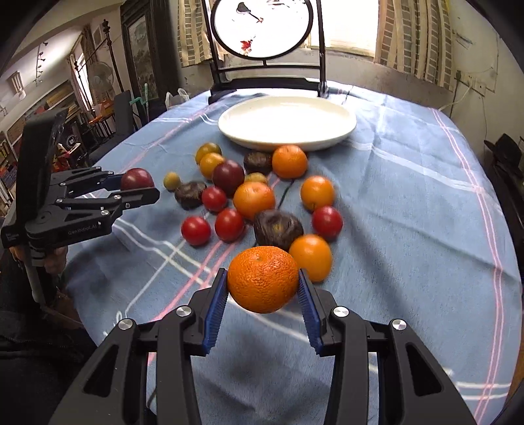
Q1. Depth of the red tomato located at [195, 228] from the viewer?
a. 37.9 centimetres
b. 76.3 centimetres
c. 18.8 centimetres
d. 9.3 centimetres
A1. c.

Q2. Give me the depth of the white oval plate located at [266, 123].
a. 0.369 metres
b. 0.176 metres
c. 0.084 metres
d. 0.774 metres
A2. a.

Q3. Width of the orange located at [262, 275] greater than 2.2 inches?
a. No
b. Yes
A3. a.

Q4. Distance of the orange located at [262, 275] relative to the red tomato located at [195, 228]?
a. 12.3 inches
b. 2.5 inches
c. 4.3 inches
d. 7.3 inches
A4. c.

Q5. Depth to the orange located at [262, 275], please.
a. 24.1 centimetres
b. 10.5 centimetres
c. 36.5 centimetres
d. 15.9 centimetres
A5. b.

